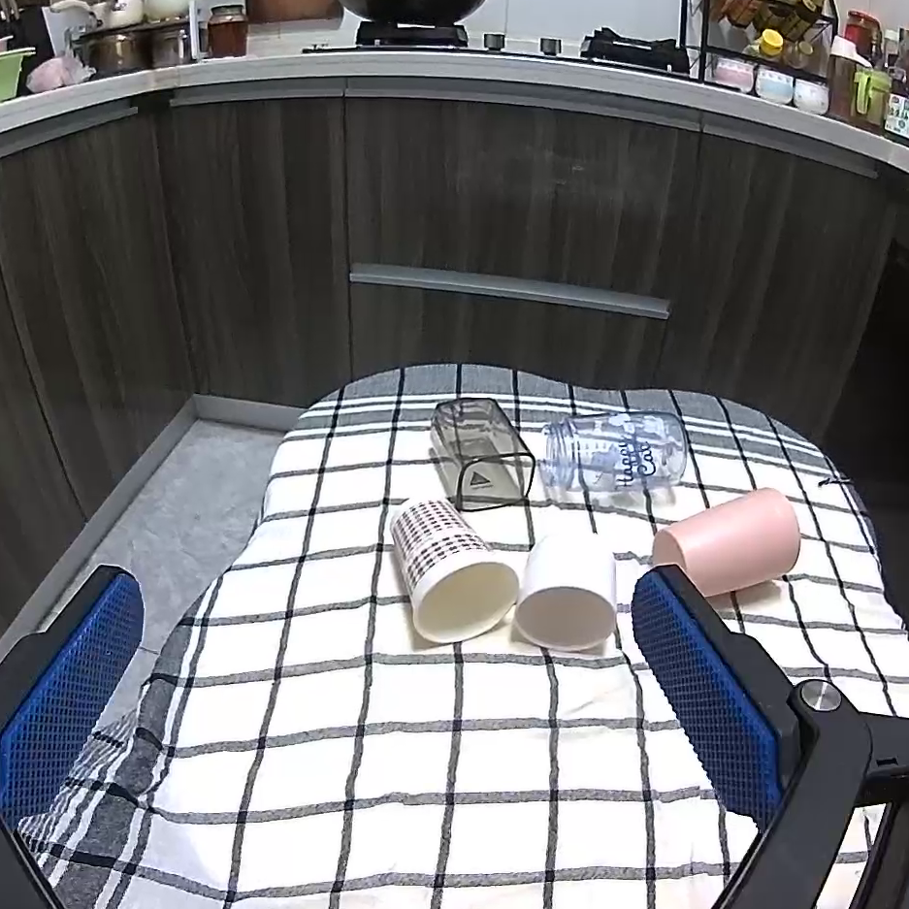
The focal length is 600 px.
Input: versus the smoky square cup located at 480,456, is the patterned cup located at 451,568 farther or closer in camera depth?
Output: closer
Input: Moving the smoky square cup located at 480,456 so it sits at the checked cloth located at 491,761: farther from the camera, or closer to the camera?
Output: closer
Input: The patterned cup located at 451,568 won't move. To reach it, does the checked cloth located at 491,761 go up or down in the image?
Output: up
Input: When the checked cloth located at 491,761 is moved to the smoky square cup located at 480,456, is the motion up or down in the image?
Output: up
